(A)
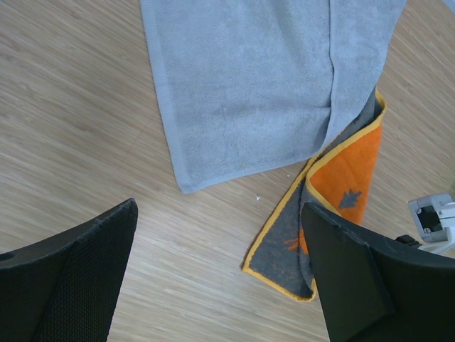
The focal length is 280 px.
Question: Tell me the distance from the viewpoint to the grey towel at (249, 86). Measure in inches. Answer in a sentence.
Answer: That's 13.8 inches.

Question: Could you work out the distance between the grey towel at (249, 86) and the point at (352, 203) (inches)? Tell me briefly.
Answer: Roughly 8.5 inches.

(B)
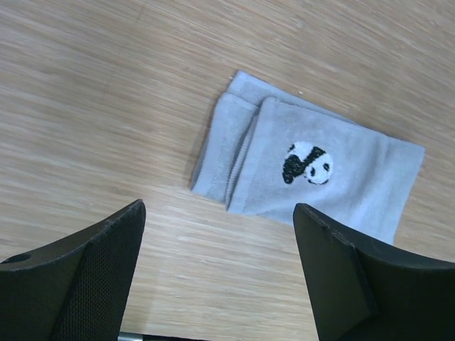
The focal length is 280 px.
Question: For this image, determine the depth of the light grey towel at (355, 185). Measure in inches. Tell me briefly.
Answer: Close to 12.9 inches.

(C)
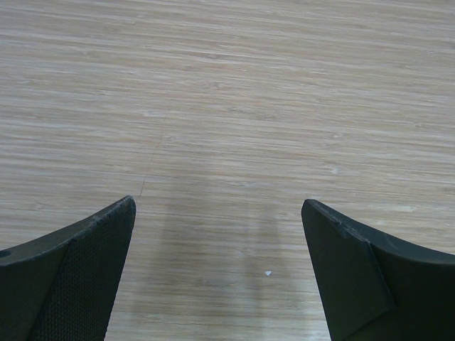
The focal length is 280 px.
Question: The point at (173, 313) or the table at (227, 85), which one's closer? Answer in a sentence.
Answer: That would be the point at (173, 313).

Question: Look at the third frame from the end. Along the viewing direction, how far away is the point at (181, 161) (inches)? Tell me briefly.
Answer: 12.8 inches.

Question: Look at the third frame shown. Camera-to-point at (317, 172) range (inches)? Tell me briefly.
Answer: 8.8 inches from the camera.

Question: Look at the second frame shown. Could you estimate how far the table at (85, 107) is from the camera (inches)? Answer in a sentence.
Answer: I'd estimate 10.2 inches.

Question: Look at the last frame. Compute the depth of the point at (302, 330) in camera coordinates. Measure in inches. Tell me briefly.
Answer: 7.0 inches.

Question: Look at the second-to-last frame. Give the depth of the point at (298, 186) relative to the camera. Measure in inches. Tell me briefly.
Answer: 12.0 inches, roughly.

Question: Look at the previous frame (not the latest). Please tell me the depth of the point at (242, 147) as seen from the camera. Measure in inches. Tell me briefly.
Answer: 11.5 inches.

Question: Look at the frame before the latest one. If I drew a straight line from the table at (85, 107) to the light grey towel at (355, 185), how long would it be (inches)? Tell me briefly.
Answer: About 11.9 inches.

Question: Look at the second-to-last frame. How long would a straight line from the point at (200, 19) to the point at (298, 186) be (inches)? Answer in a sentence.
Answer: My estimate is 7.8 inches.

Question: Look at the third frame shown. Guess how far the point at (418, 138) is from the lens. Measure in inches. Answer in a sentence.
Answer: Its depth is about 9.6 inches.

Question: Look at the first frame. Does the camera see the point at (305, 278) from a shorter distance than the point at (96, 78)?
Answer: nope

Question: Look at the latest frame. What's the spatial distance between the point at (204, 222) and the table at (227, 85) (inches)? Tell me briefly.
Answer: Roughly 5.0 inches in a straight line.

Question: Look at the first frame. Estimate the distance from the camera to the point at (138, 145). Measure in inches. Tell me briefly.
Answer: 12.3 inches.

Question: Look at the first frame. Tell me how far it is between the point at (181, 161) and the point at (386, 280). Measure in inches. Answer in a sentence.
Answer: The distance is about 10.7 inches.

